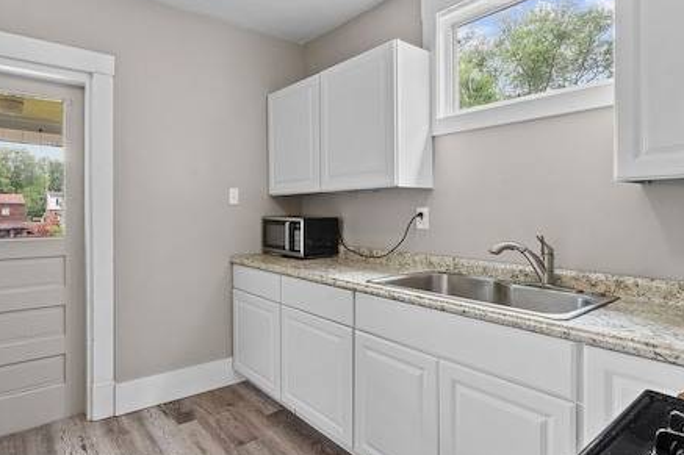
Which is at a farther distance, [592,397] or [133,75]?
[133,75]

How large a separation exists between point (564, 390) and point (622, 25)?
1.15 m

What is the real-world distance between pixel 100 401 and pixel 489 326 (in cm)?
215

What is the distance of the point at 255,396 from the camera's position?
274 centimetres

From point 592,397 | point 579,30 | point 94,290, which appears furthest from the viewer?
point 94,290

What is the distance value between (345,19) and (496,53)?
1.13m

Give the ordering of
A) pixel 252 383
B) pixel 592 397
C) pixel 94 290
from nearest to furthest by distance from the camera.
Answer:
pixel 592 397
pixel 94 290
pixel 252 383

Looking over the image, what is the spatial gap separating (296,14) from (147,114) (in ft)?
3.82

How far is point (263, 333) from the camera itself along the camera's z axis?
101 inches

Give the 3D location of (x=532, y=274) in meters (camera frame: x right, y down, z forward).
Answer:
(0.83, 0.20, 1.97)

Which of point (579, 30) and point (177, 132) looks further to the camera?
point (177, 132)

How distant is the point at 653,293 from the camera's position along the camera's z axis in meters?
1.65

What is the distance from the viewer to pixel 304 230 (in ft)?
8.77

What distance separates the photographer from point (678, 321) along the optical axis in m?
1.37

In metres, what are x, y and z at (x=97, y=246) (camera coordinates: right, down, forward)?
(-1.37, 0.10, 2.30)

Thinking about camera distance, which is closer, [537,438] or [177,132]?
[537,438]

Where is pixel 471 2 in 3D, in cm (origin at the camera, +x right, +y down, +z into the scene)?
(64, -114, 217)

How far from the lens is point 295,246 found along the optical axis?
273cm

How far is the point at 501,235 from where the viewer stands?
6.86ft

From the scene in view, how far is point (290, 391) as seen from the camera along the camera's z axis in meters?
2.36

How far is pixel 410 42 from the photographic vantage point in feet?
8.00

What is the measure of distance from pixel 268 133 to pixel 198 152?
0.56 m

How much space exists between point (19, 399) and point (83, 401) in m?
0.33
